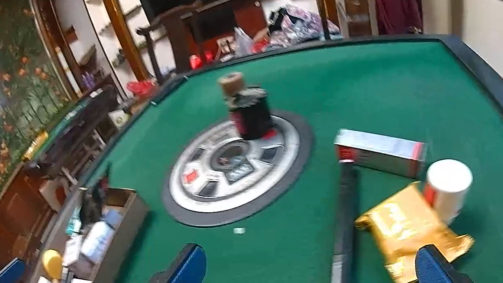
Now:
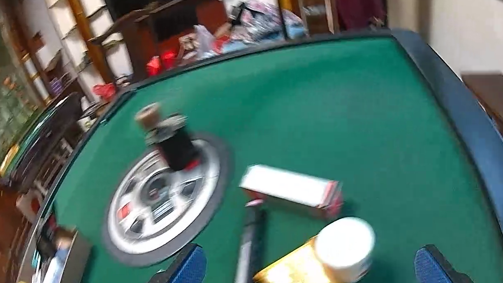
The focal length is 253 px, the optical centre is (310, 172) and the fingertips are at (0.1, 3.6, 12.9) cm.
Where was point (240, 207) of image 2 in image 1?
[328, 169]
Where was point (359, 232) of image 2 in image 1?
[461, 169]
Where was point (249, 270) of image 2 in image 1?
[349, 216]
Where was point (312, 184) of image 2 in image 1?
[402, 143]
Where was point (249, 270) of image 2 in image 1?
[349, 217]
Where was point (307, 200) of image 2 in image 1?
[400, 154]
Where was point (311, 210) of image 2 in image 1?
[403, 165]
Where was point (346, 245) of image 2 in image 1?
[453, 177]
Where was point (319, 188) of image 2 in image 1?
[409, 146]
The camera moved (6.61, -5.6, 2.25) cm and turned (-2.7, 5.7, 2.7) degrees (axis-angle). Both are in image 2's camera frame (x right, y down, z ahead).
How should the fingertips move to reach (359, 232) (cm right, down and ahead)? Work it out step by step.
Match in image 1: (461, 169)
Lens distortion: large, but it has little effect on this depth
Corrected for the turn = (461, 169) rotated by (2.7, -5.7, -2.7) degrees = (428, 151)
Disparity in y = 151 − 232 = -81 px
Pixels from centre = 151 − 172 = -21 px
Depth = (focal length × move down − pixels from centre × move ahead) ÷ disparity = (253 × (-5.6) − (-21) × 2.25) ÷ (-81) = (-1416.8 − (-47.25)) ÷ (-81) = -1369.55 ÷ (-81) = 16.9 cm
Right of the camera ≈ 3.4 cm
Down from the camera ≈ 4.2 cm
Offset = (right, down, depth) − fingertips = (3.4, 4.2, 16.9) − (0.1, 3.6, 12.9) = (3.3, 0.6, 4.0) cm
Between the fingers? no
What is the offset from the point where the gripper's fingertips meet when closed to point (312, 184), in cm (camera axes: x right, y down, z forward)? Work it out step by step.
Match in image 1: (402, 143)
Lens distortion: too large to triangulate
Depth by eye ≈ 23.0 cm
Right of the camera = (x − centre x) × depth ÷ focal length = (312 − 310) × 23.0 ÷ 253 = 0.2 cm
Down from the camera = (y − centre y) × depth ÷ focal length = (184 − 172) × 23.0 ÷ 253 = 1.1 cm
Offset = (right, down, depth) − fingertips = (0.2, 1.1, 23.0) − (0.1, 3.6, 12.9) = (0.1, -2.5, 10.1) cm
Between the fingers? no
